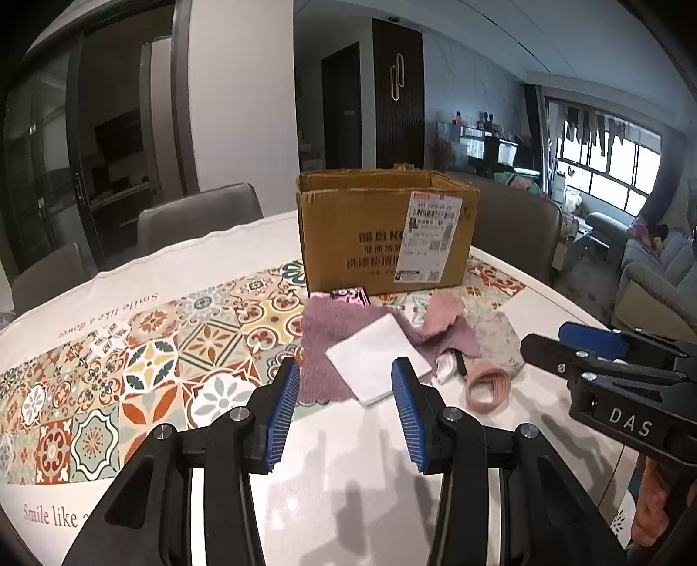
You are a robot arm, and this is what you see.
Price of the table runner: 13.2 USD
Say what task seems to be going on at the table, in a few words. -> Sorting or packing cloths
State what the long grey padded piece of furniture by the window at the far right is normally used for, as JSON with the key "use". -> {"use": "sitting or lounging"}
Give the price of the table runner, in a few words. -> 13.2 USD
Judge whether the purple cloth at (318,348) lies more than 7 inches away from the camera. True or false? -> true
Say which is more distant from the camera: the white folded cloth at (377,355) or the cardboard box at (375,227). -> the cardboard box
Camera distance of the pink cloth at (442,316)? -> 10.7 inches
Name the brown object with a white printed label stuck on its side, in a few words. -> A cardboard box
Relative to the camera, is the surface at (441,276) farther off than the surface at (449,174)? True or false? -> false
